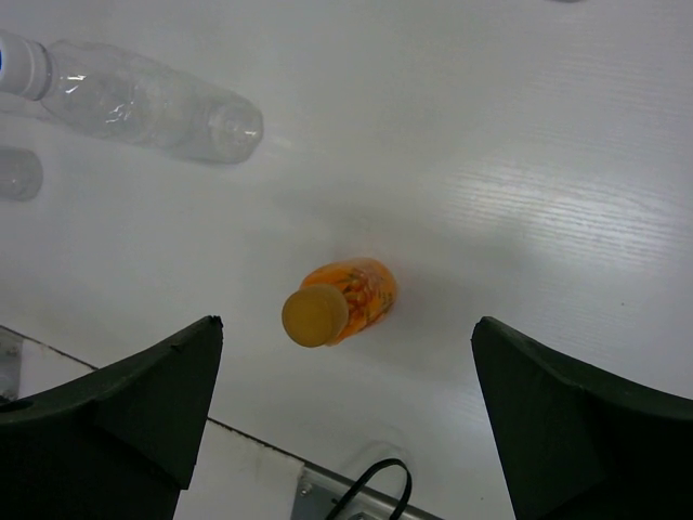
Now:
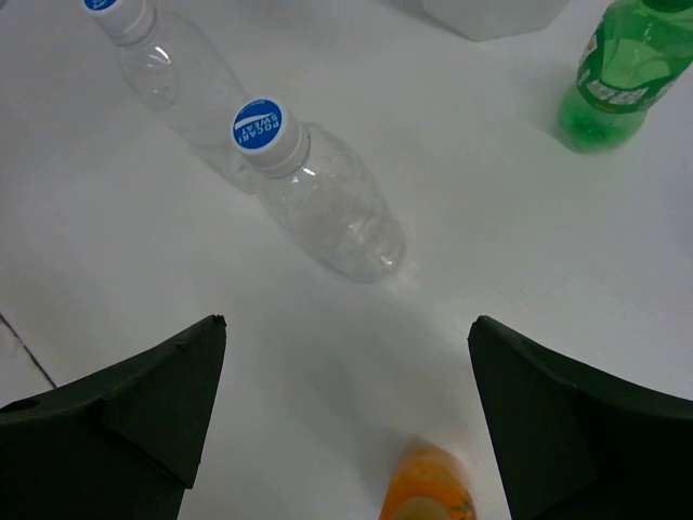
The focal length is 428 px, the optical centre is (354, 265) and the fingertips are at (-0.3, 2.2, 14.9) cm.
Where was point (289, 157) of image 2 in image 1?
[33, 74]
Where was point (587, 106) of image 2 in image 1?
out of view
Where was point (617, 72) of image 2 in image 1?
out of view
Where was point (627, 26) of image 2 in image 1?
out of view
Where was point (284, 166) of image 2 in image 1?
[36, 83]
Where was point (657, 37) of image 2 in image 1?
out of view
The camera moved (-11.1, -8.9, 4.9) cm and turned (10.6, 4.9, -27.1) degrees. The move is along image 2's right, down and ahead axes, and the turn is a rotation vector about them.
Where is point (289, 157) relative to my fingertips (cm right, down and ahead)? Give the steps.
In image 1: (33, 74)
Lens distortion: small
Without the rotation = (33, 74) rotated by (-10.6, -4.9, 27.1) degrees = (110, 27)
Disparity in x = 110 - 289 = -179 px
Pixels from centre = 110 - 354 = -244 px
Depth = (focal length × move right - pixels from centre × move ahead) / disparity = (428 × (-11.1) - (-244) × 4.9) / (-179) = (-4750.8 - (-1195.6)) / (-179) = -3555.2 / (-179) = 19.9 cm
Right of the camera = (x - centre x) × depth / focal length = (289 - 354) × 19.9 / 428 = -3.0 cm
Down from the camera = (y - centre y) × depth / focal length = (157 - 265) × 19.9 / 428 = -5.0 cm
Offset = (right, down, depth) - fingertips = (-3.0, -5.0, 19.9) - (-0.3, 2.2, 14.9) = (-2.7, -7.2, 5.0) cm
Would closing now pinch that exact spot? no
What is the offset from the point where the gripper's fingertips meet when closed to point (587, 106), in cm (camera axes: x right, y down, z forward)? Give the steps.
In image 1: out of view, so can't triangulate
Depth ≈ 30.5 cm
Right of the camera ≈ 16.8 cm
Down from the camera ≈ -11.5 cm
Offset = (right, down, depth) - fingertips = (16.8, -11.5, 30.5) - (-0.3, 2.2, 14.9) = (17.1, -13.7, 15.6) cm
Would closing now pinch that exact spot? no
